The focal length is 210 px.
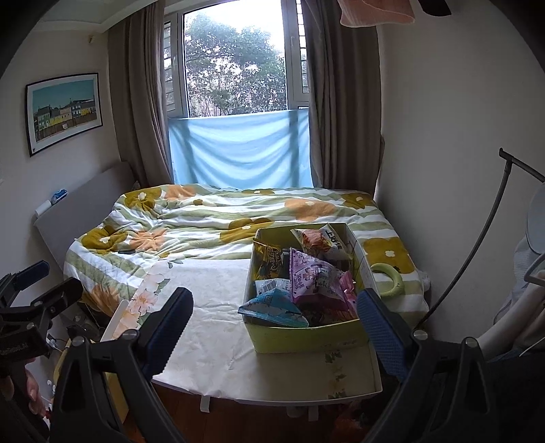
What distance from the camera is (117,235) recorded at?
3.389 ft

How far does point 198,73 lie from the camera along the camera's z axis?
4.272 feet

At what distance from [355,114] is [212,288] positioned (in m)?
1.490

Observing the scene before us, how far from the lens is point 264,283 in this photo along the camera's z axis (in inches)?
15.82

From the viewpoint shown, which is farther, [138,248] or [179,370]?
[138,248]

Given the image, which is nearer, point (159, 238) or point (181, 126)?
point (159, 238)

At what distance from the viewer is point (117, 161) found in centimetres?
142.4

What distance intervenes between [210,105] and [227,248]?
1283 mm

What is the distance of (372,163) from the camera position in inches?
56.58

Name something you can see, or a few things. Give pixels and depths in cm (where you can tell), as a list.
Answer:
- yellow-green cardboard box (306,337): 33.1 cm
- white floral cloth (211,306): 50.4 cm
- green ring (388,276)

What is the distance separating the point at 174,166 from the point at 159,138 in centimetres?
35.5

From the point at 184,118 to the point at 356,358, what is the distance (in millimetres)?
1953

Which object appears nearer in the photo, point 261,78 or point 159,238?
point 159,238

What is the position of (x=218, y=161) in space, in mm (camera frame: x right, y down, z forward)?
(-478, -630, 1720)

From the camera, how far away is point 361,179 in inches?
61.32

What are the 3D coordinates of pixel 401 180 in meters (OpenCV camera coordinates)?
(0.817, -0.329, 1.115)

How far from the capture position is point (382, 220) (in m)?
1.085

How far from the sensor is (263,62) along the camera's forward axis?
4.176 feet
